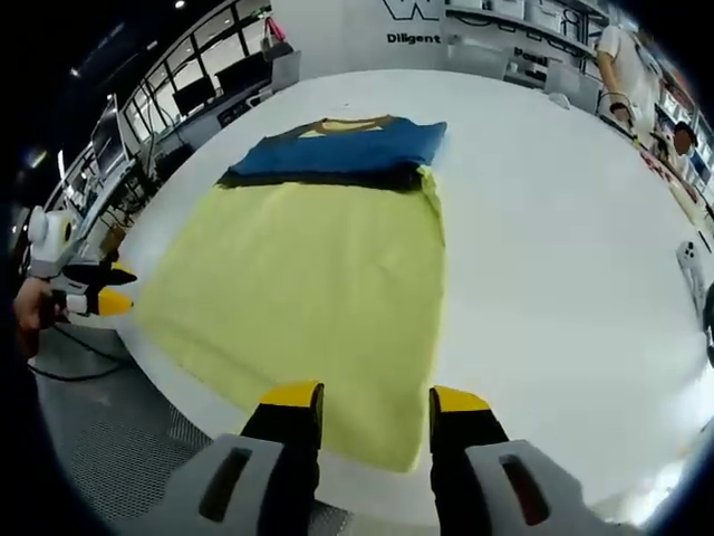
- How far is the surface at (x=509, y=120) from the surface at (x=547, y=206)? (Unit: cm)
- about 27.7 centimeters
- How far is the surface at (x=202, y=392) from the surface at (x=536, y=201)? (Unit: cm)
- about 36.9 centimeters
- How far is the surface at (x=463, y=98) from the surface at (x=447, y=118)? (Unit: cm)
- about 17.6 centimeters
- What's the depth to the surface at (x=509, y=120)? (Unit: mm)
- about 324 millimeters
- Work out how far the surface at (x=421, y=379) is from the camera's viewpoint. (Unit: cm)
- about 13.4 centimeters
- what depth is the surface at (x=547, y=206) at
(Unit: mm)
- about 196 millimeters
